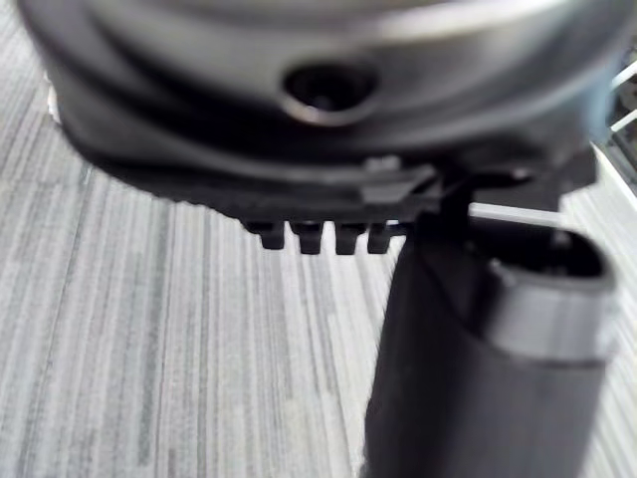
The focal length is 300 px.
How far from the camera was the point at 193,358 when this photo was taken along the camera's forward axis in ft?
1.512

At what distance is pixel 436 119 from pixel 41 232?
59.7cm

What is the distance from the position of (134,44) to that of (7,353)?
1.735 feet

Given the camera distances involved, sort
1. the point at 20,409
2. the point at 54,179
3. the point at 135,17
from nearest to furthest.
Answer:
the point at 135,17 → the point at 20,409 → the point at 54,179

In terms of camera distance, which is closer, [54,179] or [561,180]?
[561,180]

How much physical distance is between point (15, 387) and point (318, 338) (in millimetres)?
421

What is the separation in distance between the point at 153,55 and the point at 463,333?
5.6 centimetres

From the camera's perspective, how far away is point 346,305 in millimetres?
625

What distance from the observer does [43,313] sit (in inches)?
15.84

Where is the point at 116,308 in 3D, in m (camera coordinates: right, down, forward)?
(-0.320, 0.072, 0.444)

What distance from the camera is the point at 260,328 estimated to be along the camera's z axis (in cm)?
52.5

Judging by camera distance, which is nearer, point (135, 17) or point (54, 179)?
point (135, 17)

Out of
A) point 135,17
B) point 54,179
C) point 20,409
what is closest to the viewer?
point 135,17

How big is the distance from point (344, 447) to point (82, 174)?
2.106 ft

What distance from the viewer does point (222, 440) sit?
0.435m

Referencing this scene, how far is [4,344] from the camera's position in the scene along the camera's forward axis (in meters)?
0.371

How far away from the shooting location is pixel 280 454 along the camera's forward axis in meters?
0.461

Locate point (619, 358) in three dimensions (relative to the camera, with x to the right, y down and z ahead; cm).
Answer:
(101.3, 34.6, 102.8)

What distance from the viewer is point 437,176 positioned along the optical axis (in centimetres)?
5.3

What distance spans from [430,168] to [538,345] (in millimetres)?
32

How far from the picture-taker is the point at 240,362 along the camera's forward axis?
1.601 feet

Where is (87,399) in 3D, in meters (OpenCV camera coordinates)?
(-0.320, 0.183, 0.388)

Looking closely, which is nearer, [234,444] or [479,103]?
[479,103]
